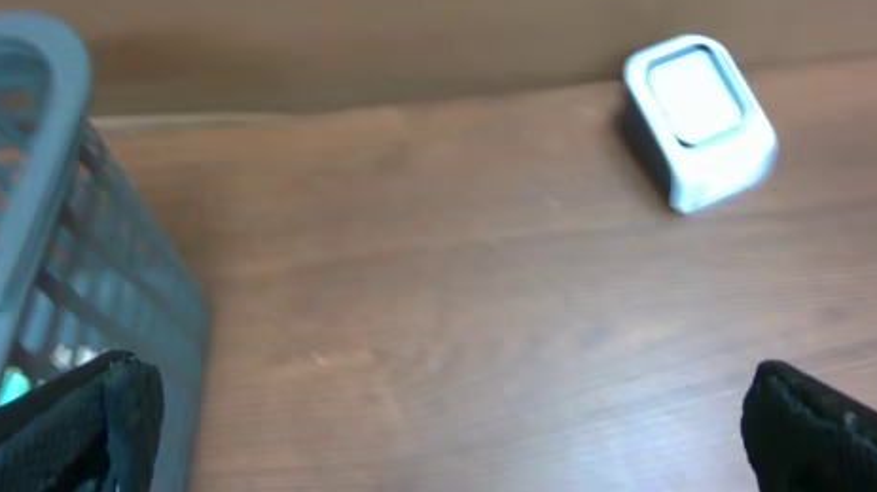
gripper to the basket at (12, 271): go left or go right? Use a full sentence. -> In the photo, the basket at (12, 271) is found to the left of the gripper.
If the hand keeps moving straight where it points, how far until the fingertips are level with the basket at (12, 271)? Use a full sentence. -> Along the gripper's pointing direction, the basket at (12, 271) lies ahead of the fingertips by 12.6 cm.
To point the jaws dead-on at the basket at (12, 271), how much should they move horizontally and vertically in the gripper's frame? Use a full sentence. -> In gripper coordinates, pointing the fingers straight at the basket at (12, 271) calls for a shift of 17.0 cm left and 6.9 cm down.
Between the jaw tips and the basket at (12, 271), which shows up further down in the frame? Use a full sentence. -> The jaw tips are further down in the frame.
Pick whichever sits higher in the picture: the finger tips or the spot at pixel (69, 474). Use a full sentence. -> In the picture, the finger tips appear higher than the spot at pixel (69, 474).
